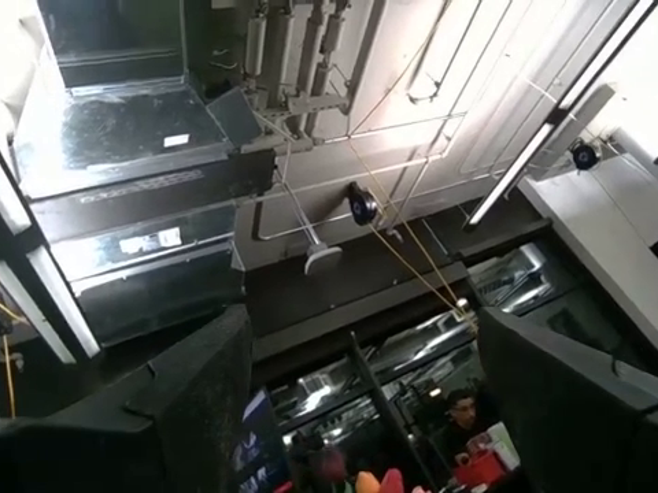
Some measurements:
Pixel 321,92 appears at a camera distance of 2.54 metres.
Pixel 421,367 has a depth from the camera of 4.08 metres.
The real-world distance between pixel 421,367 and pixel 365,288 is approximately 0.90 metres.
